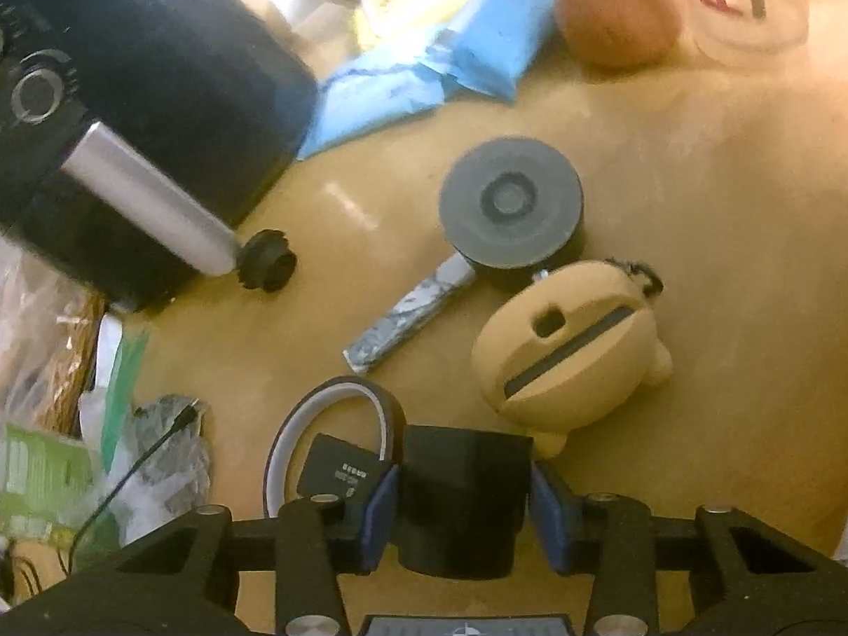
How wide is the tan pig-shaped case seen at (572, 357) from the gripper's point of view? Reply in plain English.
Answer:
Best guess: 68 mm.
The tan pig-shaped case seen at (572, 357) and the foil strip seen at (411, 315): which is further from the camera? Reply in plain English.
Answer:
The foil strip is the more distant one.
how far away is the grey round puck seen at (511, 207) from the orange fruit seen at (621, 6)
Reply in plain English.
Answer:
Best guess: 137 mm.
